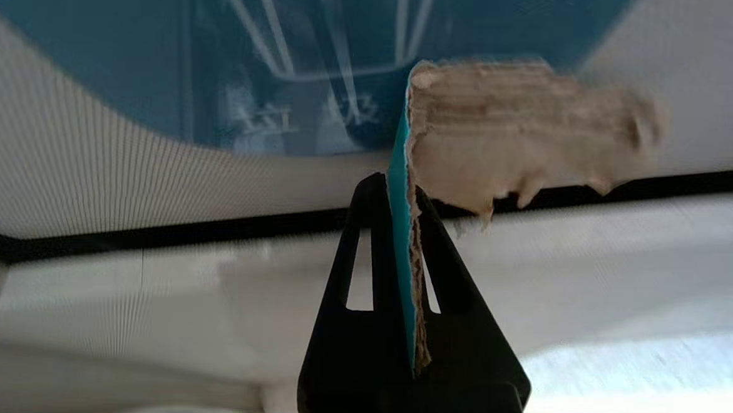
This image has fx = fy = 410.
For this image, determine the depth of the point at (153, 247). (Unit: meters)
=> 0.168
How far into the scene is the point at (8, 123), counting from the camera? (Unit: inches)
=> 3.7
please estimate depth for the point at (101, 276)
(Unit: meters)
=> 0.164
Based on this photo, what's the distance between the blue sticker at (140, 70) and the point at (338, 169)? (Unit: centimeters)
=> 6.6
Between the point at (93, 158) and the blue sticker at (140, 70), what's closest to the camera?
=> blue sticker at (140, 70)
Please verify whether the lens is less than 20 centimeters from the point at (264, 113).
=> yes
